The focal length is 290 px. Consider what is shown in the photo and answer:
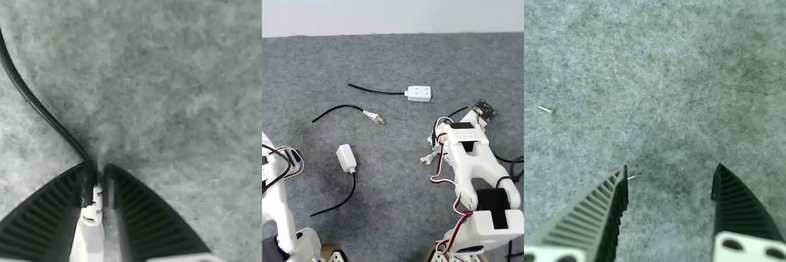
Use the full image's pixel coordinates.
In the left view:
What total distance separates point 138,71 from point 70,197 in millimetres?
52

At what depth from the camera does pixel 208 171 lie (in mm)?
116

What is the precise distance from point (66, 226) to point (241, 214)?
7.0 cm

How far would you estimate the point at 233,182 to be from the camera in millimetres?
116

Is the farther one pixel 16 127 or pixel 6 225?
pixel 16 127

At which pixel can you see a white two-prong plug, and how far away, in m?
(93, 209), 0.121 m

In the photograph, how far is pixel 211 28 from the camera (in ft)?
0.32

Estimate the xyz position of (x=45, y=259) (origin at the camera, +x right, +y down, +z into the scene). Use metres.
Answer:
(-0.023, 0.035, 0.078)

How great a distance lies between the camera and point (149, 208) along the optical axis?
9.9 centimetres

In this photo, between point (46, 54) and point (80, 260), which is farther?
point (80, 260)

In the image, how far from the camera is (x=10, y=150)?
0.13m

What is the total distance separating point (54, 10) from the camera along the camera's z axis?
0.342 feet

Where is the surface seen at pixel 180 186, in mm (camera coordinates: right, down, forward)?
(20, 22, 120)

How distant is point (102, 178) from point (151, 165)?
0.02 meters

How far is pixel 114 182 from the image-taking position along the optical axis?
0.11m

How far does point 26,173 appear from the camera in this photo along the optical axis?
0.13 meters

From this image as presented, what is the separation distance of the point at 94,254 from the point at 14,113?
0.235ft

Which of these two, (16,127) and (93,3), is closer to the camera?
(93,3)
